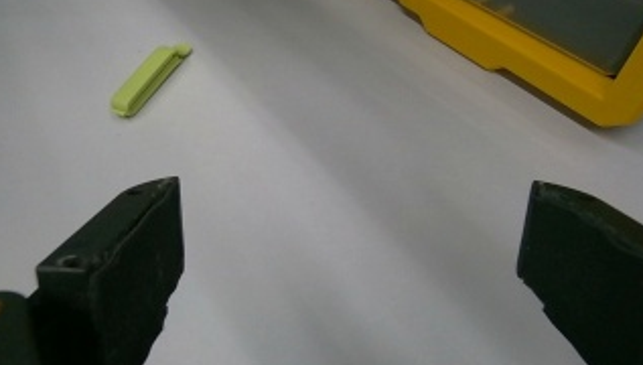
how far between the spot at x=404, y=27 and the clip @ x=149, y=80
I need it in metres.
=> About 0.164 m.
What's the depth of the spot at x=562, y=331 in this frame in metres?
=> Estimated at 0.090 m.
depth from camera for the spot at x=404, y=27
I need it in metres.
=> The spot at x=404, y=27 sits about 0.286 m away.
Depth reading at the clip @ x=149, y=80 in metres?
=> 0.256 m.
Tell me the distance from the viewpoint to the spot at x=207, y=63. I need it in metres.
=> That's 0.277 m.
